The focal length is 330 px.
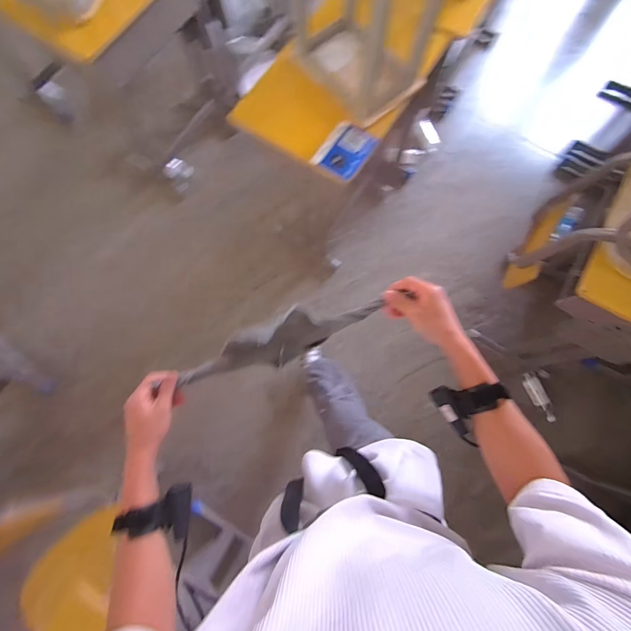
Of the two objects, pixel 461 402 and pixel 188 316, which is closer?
pixel 461 402

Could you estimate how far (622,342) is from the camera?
941mm

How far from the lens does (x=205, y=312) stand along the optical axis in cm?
164.2

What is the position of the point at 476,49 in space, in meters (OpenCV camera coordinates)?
(0.876, -1.445, 1.819)

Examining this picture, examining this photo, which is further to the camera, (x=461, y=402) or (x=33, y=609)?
(x=33, y=609)

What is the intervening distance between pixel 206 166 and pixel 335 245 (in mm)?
795

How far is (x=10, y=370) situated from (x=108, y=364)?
0.34 m

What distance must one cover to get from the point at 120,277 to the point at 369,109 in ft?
3.99

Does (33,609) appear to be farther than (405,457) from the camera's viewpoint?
Yes

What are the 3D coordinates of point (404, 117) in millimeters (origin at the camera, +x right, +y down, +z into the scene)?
(392, -870, 1467)

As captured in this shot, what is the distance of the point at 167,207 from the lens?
1712 millimetres

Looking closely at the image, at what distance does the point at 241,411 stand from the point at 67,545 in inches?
27.90

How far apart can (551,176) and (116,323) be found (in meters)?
2.26

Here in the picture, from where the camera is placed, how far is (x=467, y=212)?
1581 millimetres

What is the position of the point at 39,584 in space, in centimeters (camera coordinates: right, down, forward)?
(-85.8, 83.5, 103.9)

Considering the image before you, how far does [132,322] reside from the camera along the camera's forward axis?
1.54 meters

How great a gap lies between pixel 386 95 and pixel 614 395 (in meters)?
1.43

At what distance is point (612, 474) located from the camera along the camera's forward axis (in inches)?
52.34

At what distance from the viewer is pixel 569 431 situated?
4.825ft

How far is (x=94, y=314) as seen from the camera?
143.5 cm

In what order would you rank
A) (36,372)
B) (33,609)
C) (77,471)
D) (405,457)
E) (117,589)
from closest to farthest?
(117,589) → (405,457) → (33,609) → (36,372) → (77,471)

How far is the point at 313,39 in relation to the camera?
92.9 cm

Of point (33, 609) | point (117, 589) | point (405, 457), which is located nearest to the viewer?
point (117, 589)
